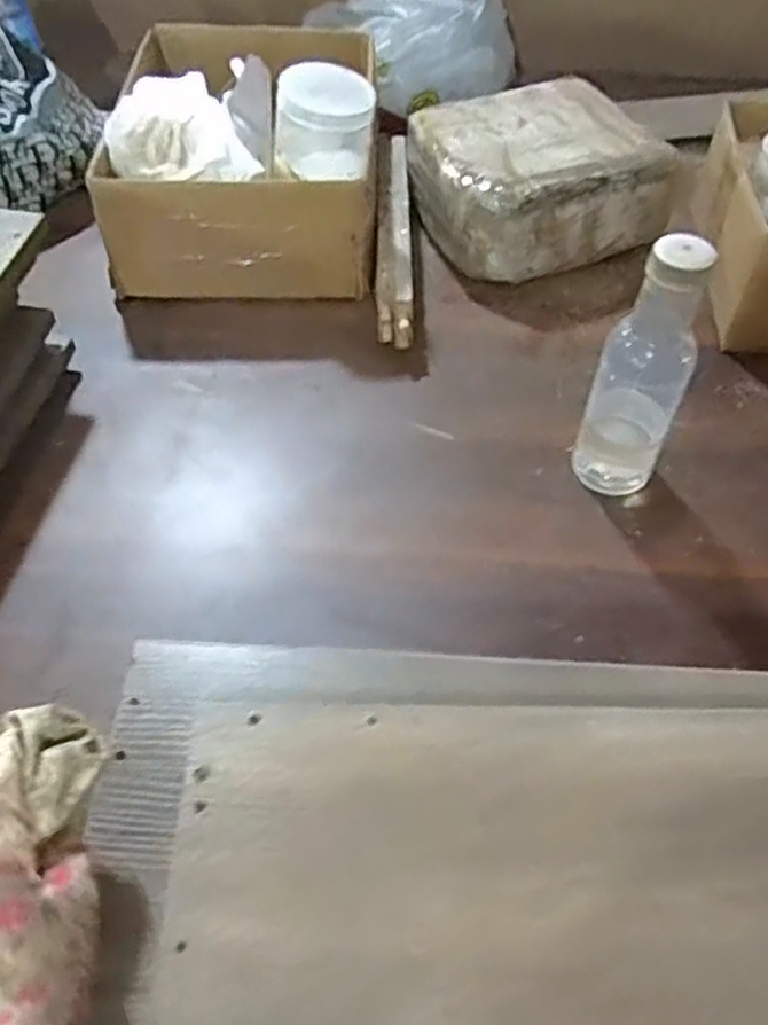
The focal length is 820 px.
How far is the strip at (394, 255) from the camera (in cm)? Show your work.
Endpoints: (395, 135), (394, 347)
True size ~ 21.2 cm
Size in the image = sqrt((395 - 394)**2 + (347 - 135)**2) = 212 px
Distance from the camera = focal length * true size / size in the image = 820 * 21.2 / 212 = 82.0 cm
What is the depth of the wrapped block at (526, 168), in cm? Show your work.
Endpoints: (410, 179), (678, 179)
True size ~ 27.9 cm
Size in the image = 678 - 410 = 268 px
Distance from the camera = focal length * true size / size in the image = 820 * 27.9 / 268 = 85.4 cm
